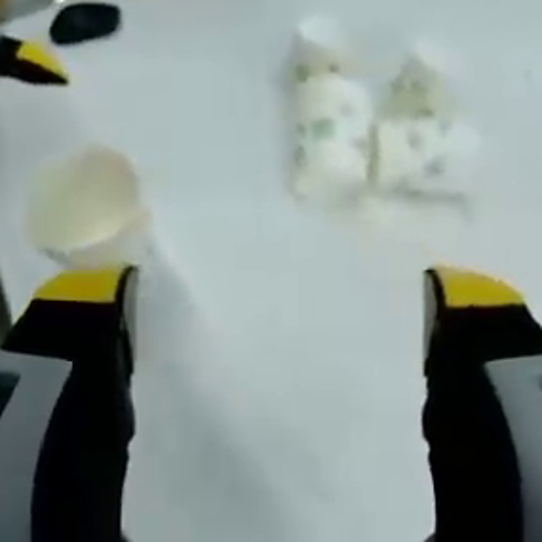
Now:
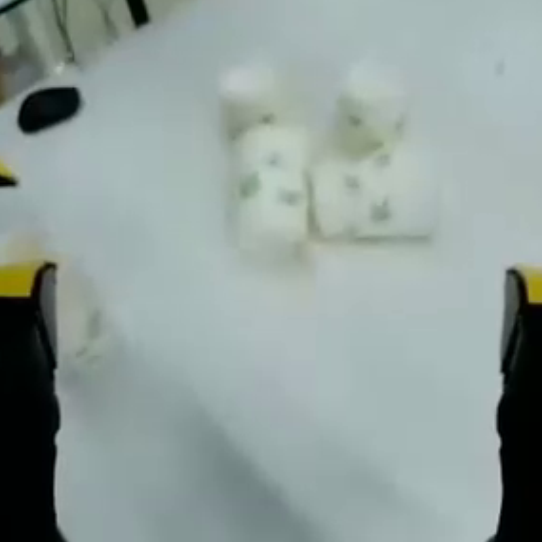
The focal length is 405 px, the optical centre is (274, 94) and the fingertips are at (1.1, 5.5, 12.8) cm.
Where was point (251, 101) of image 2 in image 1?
[324, 49]
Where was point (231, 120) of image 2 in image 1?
[298, 63]
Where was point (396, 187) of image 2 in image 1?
[451, 150]
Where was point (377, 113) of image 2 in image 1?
[440, 83]
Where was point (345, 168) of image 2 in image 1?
[408, 125]
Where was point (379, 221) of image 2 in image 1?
[431, 177]
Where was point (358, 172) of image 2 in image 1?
[420, 131]
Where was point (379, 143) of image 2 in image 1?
[431, 112]
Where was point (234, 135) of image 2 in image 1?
[301, 78]
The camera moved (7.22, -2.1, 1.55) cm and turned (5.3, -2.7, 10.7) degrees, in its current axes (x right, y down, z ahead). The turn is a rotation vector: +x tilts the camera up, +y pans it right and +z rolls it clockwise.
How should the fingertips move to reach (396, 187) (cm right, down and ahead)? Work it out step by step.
Same point in image 1: (451, 150)
Lens distortion: too large to triangulate
Depth ≈ 24.9 cm
Right of the camera ≈ 7.8 cm
Down from the camera ≈ 6.0 cm
From the fingertips = (right, down, depth) - fingertips = (7.8, 6.0, 24.9) - (1.1, 5.5, 12.8) = (6.7, 0.5, 12.1) cm
Between the fingers? no
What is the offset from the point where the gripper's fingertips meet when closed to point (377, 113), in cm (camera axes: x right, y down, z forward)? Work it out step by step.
Same point in image 1: (440, 83)
Lens distortion: too large to triangulate
Depth ≈ 29.1 cm
Right of the camera ≈ 7.6 cm
Down from the camera ≈ 1.4 cm
From the fingertips = (right, down, depth) - fingertips = (7.6, 1.4, 29.1) - (1.1, 5.5, 12.8) = (6.5, -4.1, 16.3) cm
Between the fingers? no
